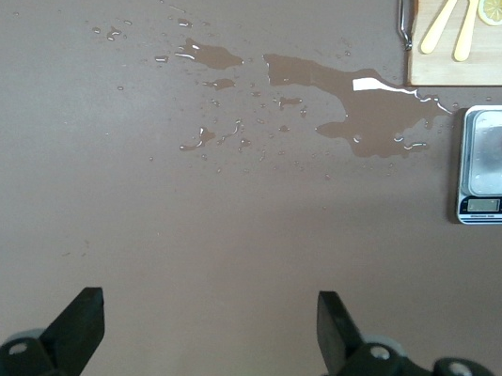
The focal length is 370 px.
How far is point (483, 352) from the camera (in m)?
0.681
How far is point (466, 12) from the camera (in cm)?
58.3
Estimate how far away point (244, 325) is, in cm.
67.1
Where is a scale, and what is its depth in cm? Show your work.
Position in the image: (495, 180)
Endpoints: (494, 105), (494, 223)
Size in the image = 223 − 105 = 118 px
Physical size ≈ 20.1 cm
Depth = focal length × physical size ÷ size in the image = 370 × 20.1 ÷ 118 = 63.0 cm
